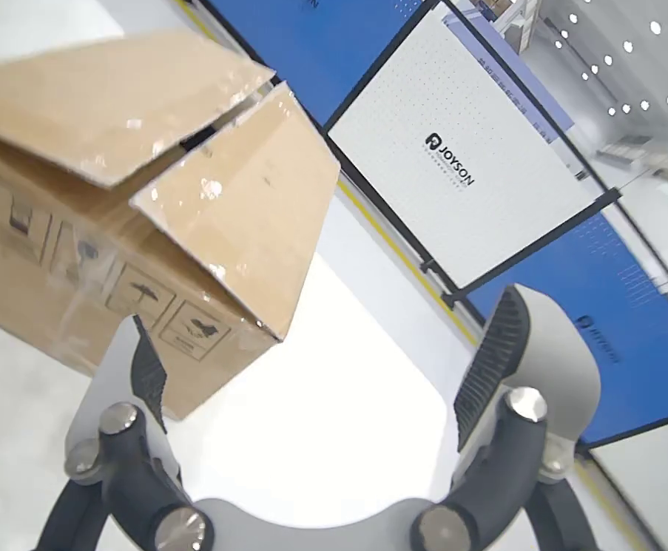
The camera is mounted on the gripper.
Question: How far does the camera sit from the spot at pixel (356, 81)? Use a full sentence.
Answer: The camera is separated from the spot at pixel (356, 81) by 240.5 cm.

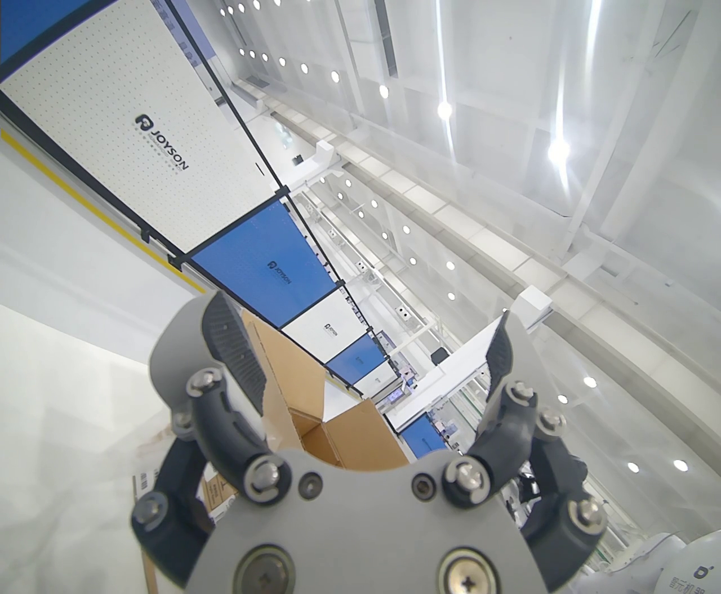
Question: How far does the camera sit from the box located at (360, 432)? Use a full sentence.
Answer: The camera is separated from the box located at (360, 432) by 52.7 cm.

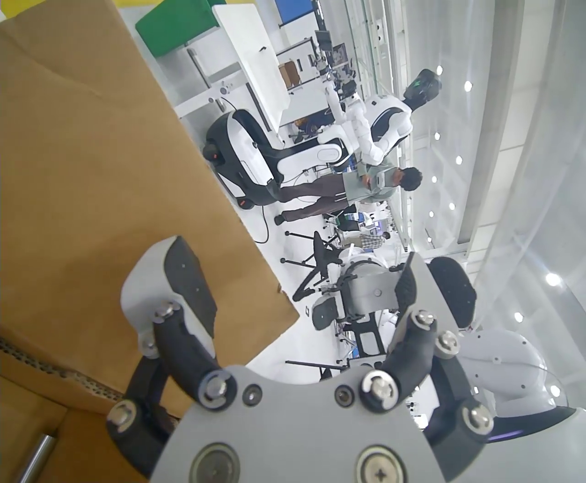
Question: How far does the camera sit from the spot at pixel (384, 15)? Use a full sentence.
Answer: The camera is separated from the spot at pixel (384, 15) by 650.4 cm.

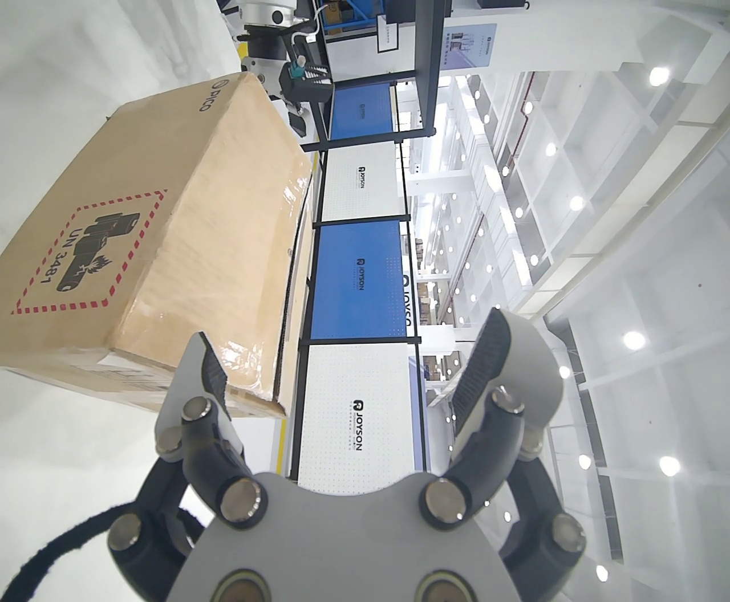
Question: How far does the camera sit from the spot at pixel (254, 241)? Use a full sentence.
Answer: The camera is separated from the spot at pixel (254, 241) by 25.0 cm.

